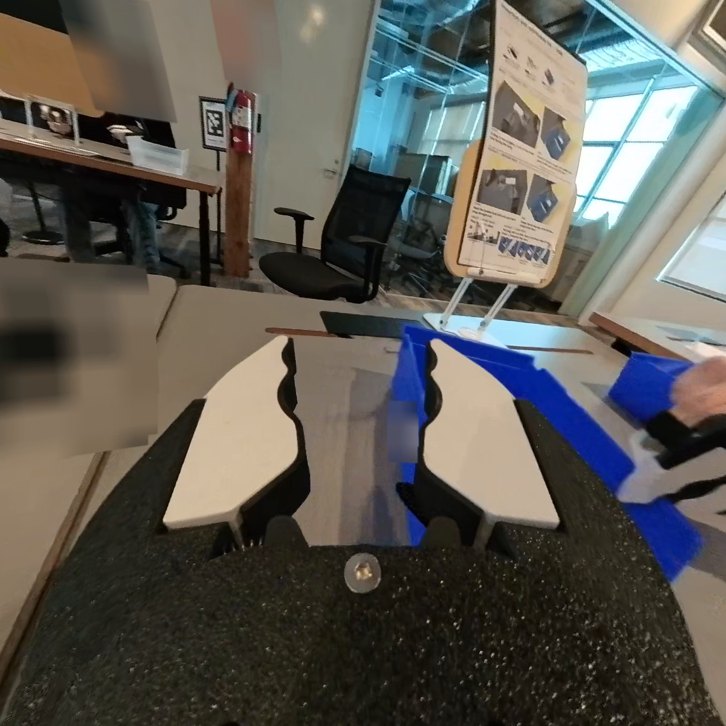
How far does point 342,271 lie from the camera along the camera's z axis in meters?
3.00

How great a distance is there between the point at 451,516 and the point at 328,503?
0.25 m

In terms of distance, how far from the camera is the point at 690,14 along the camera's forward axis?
2.41 metres

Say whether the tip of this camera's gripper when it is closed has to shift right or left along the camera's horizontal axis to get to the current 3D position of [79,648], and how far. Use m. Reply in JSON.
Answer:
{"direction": "left", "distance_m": 0.040}

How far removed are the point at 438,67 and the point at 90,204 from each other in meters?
3.78

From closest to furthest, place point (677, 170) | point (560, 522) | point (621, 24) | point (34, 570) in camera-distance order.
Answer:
point (560, 522) < point (34, 570) < point (621, 24) < point (677, 170)

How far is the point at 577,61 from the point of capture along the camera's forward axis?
0.62 metres

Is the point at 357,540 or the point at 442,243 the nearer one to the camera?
the point at 357,540

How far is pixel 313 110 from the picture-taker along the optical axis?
3.14 metres

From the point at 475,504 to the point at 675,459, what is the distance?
0.970ft

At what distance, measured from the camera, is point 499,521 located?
0.06 meters

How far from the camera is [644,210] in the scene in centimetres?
350.0

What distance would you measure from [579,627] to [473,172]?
650 millimetres

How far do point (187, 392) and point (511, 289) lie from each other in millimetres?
700

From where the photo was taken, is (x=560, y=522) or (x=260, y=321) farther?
(x=260, y=321)

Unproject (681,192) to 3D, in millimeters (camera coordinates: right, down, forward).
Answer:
(3452, -1844, 3296)

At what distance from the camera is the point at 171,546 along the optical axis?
55 mm

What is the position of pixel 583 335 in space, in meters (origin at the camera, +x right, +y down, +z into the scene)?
(0.724, -0.089, 1.001)

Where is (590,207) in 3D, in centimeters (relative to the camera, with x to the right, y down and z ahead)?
(300.5, -205.8, 401.8)

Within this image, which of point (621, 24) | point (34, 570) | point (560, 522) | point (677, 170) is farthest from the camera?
point (677, 170)

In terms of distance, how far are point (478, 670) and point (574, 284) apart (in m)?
4.97

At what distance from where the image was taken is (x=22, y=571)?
19.3 cm

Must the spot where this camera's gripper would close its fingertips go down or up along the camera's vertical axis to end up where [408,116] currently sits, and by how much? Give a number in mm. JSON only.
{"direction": "up", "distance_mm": 2835}

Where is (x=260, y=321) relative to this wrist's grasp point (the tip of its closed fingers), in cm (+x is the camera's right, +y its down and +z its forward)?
(-18.7, -6.6, 41.5)

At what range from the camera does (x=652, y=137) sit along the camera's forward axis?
11.431 feet

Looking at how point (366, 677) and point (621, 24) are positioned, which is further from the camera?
point (621, 24)

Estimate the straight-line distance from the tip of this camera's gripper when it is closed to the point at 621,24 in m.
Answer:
3.95
